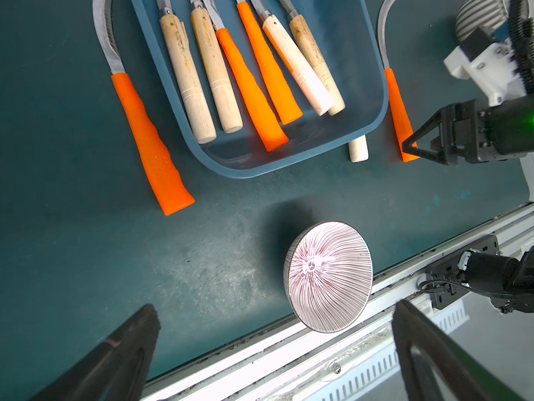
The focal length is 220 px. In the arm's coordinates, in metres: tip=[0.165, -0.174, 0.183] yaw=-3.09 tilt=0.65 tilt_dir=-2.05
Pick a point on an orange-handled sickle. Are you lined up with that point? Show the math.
Orange-handled sickle: at (282, 96)
Going straight down, the gripper lands at: (213, 255)
Gap right in the picture: about 0.076 m
Gap up in the picture: about 0.178 m
Picture right, in the arm's axes = (cos(yaw), sin(yaw)) = (cos(-3.09), sin(-3.09)) = (-0.999, -0.052)
Picture up, in the arm's axes = (-sin(yaw), cos(yaw)) = (0.052, -0.999)
Move = gap right * picture right + gap up * picture up = 0.076 * (-0.999, -0.052) + 0.178 * (0.052, -0.999) = (-0.067, -0.182) m
Goal = tip + move = (0.165, -0.174) + (-0.067, -0.182) = (0.098, -0.356) m
Length of the move = sqrt((-0.067)^2 + (-0.182)^2) = 0.194 m
Lined up (within 0.02 m)? 0.194 >= 0.02, so no
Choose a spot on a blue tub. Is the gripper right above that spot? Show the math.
Blue tub: at (235, 156)
Going straight down, the gripper lands at: (213, 255)
Gap right in the picture: about 0.024 m
Gap up in the picture: about 0.108 m
Picture right, in the arm's axes = (cos(yaw), sin(yaw)) = (cos(-3.09), sin(-3.09)) = (-0.999, -0.052)
Picture up, in the arm's axes = (-sin(yaw), cos(yaw)) = (0.052, -0.999)
Move = gap right * picture right + gap up * picture up = 0.024 * (-0.999, -0.052) + 0.108 * (0.052, -0.999) = (-0.018, -0.109) m
Goal = tip + move = (0.165, -0.174) + (-0.018, -0.109) = (0.147, -0.283) m
Length of the move = sqrt((-0.018)^2 + (-0.109)^2) = 0.110 m
Lined up (within 0.02 m)? 0.110 >= 0.02, so no
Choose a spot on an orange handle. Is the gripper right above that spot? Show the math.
Orange handle: at (173, 195)
Going straight down, the gripper lands at: (213, 255)
Gap right in the picture: about -0.044 m
Gap up in the picture: about 0.062 m
Picture right, in the arm's axes = (cos(yaw), sin(yaw)) = (cos(-3.09), sin(-3.09)) = (-0.999, -0.052)
Picture up, in the arm's axes = (-sin(yaw), cos(yaw)) = (0.052, -0.999)
Move = gap right * picture right + gap up * picture up = -0.044 * (-0.999, -0.052) + 0.062 * (0.052, -0.999) = (0.047, -0.060) m
Goal = tip + move = (0.165, -0.174) + (0.047, -0.060) = (0.212, -0.234) m
Length of the move = sqrt(0.047^2 + (-0.060)^2) = 0.076 m
Lined up (within 0.02 m)? 0.076 >= 0.02, so no
